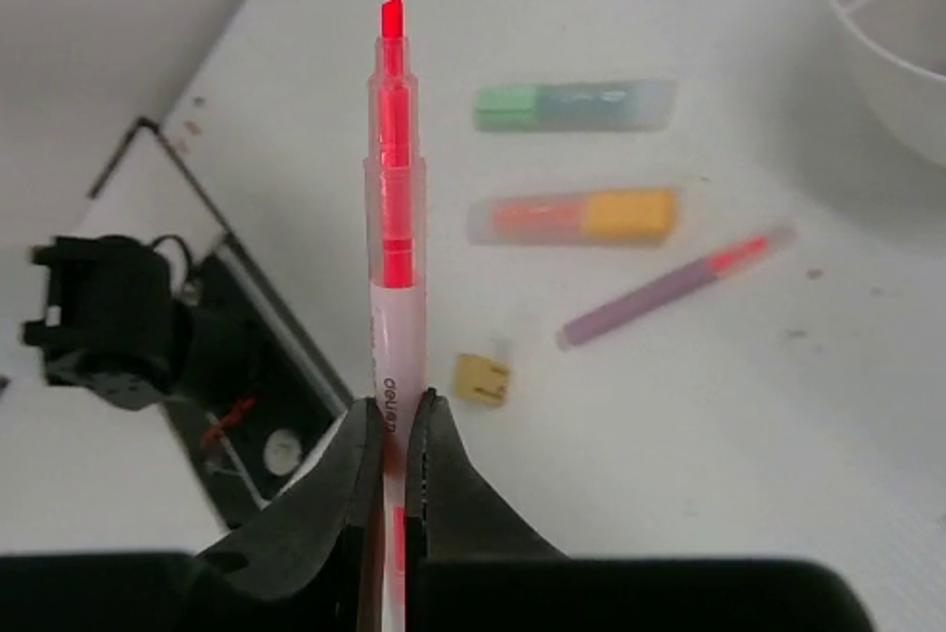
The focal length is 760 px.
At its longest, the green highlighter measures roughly 11 centimetres.
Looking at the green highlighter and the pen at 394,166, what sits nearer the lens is the pen.
